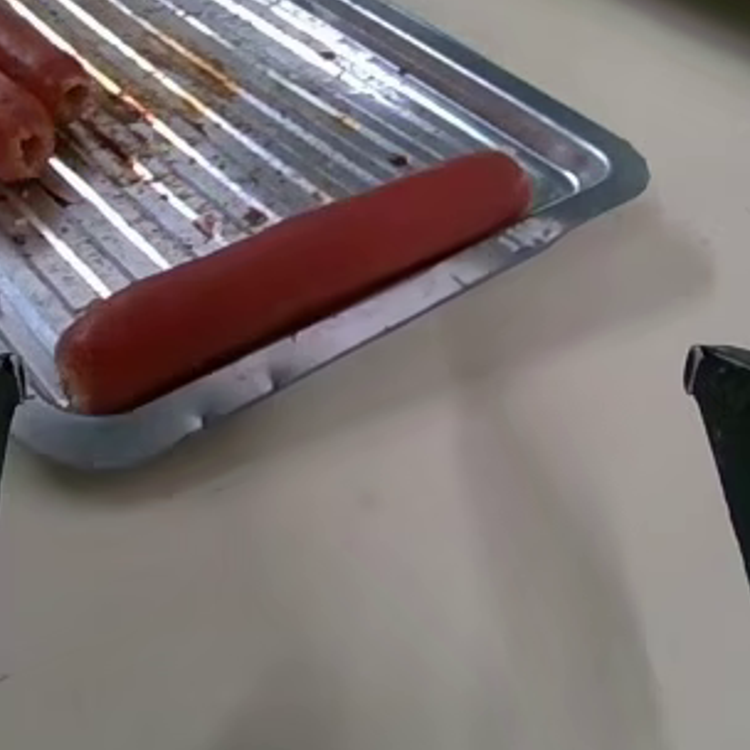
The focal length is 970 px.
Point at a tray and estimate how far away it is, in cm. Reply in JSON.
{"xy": [267, 90], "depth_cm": 22.9}
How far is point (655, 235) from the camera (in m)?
0.209
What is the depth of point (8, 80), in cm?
18.1
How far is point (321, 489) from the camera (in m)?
0.143
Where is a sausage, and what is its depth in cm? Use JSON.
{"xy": [186, 321], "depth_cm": 13.9}
